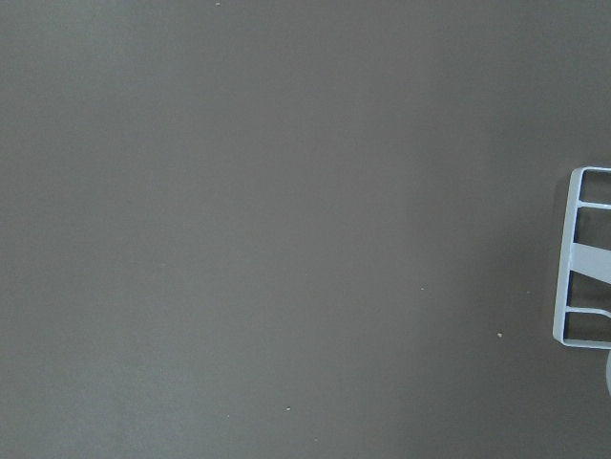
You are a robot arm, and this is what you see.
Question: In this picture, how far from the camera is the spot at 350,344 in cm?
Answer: 35.3 cm

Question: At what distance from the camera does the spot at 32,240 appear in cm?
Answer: 37.0 cm

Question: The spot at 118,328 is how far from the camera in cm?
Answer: 36.9 cm

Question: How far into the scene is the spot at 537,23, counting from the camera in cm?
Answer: 32.1 cm

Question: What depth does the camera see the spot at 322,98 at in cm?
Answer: 34.0 cm

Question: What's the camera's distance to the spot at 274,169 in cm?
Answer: 34.7 cm

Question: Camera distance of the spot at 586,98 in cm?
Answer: 32.3 cm

